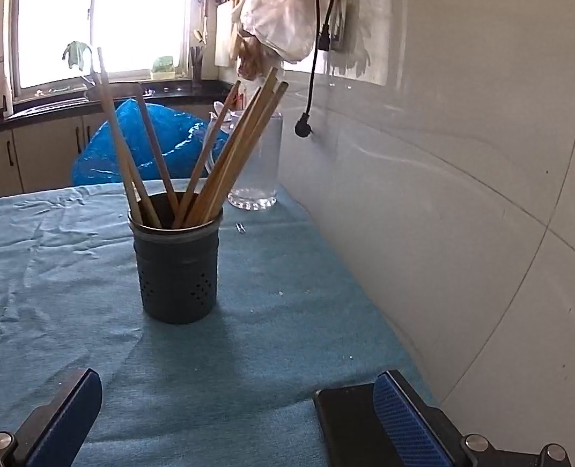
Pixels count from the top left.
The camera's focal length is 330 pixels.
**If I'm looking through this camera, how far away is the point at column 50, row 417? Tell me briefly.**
The z-distance from the camera to the point at column 50, row 417 is 0.061 m.

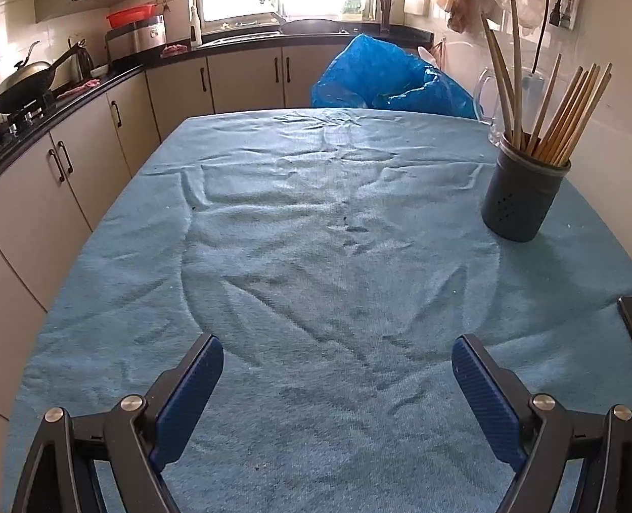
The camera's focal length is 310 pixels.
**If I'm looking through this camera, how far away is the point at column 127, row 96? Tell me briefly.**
The z-distance from the camera to the point at column 127, row 96 is 1.115 m.

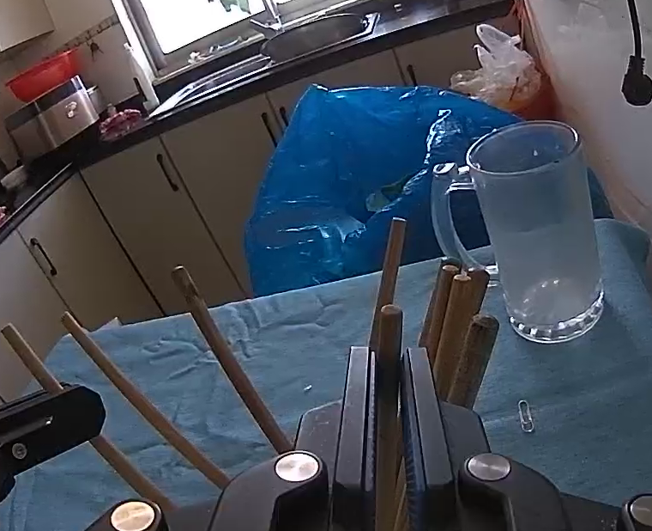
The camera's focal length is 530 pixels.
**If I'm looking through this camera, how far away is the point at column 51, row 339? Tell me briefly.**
The z-distance from the camera to the point at column 51, row 339 is 1.368 m.

